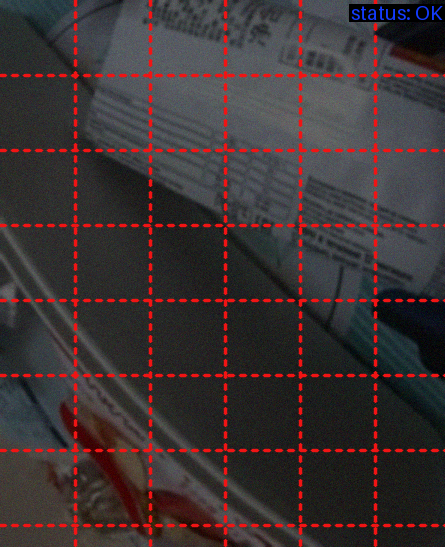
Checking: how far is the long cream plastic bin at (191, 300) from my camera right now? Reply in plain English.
The camera is separated from the long cream plastic bin at (191, 300) by 11.3 cm.

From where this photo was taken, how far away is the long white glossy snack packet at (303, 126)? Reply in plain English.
The long white glossy snack packet at (303, 126) lies at roughly 9.6 cm from the camera.

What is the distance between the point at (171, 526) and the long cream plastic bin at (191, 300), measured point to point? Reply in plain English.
Going straight from the point at (171, 526) to the long cream plastic bin at (191, 300) covers 6.7 cm.

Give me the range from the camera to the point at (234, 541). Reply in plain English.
The point at (234, 541) appears at a camera distance of 10.0 cm.

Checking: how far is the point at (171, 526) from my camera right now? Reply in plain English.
The camera is separated from the point at (171, 526) by 10.7 cm.

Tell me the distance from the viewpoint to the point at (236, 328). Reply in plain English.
The scene depth at the point at (236, 328) is 11.6 cm.

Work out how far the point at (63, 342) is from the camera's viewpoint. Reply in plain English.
The distance from the camera to the point at (63, 342) is 8.3 cm.

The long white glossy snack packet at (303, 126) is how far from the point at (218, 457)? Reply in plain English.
The direct distance between the point at (218, 457) and the long white glossy snack packet at (303, 126) works out to 7.6 cm.

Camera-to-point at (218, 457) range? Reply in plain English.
The camera sees the point at (218, 457) at a depth of 8.1 cm.

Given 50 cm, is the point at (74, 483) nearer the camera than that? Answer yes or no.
yes

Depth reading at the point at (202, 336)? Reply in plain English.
Measured from the camera, the point at (202, 336) is 10.5 cm away.

